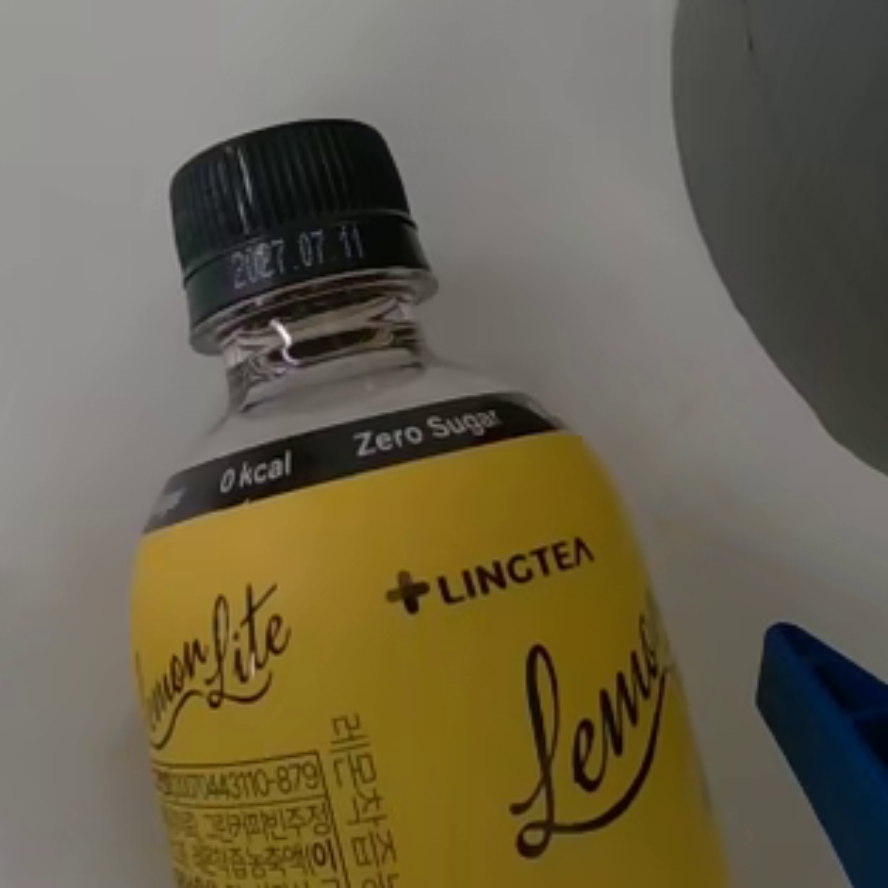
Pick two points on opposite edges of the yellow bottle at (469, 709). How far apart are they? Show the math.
True span ≈ 5.9 cm
Edge pixels: (156, 796), (671, 654)
Span in the image = √((671 − 156)² + (796 − 654)²) = 534 px
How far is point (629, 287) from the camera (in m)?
0.182
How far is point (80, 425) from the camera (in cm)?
17.1
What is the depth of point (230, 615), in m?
0.112
